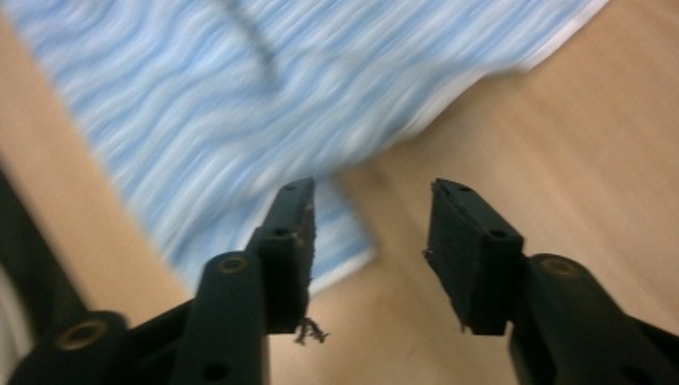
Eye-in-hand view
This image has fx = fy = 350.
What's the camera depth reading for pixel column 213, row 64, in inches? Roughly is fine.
8

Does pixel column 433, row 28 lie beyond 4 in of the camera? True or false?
true

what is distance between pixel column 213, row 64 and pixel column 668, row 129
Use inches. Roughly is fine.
10

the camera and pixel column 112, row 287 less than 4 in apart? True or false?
false

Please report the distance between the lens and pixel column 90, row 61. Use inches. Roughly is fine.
8

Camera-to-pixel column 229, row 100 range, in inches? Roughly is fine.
7

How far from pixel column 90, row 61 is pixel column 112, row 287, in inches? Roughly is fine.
5

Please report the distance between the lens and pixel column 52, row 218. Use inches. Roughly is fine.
8

